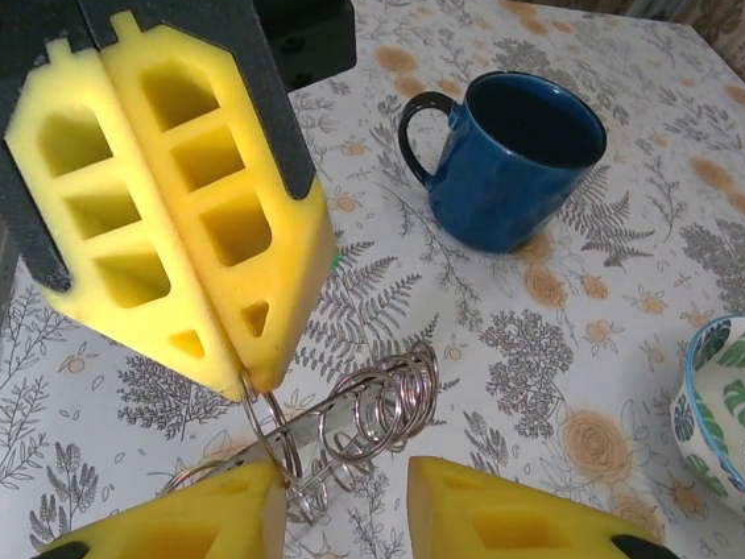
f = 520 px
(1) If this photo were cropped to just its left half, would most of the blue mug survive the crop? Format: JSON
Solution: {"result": "no"}
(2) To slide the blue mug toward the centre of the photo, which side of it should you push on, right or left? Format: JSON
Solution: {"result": "right"}
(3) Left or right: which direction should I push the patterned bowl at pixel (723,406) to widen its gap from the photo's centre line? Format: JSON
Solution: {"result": "right"}
